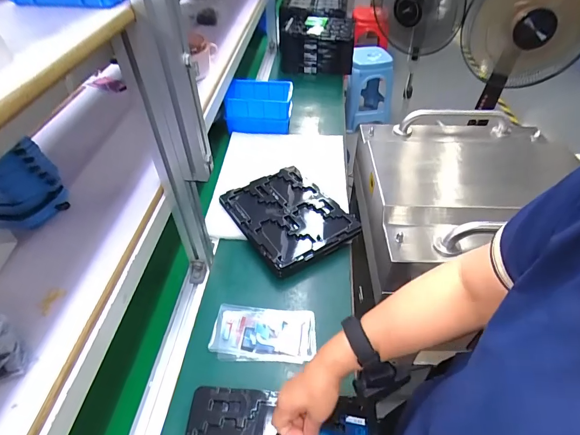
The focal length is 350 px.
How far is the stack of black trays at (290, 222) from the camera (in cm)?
82.7
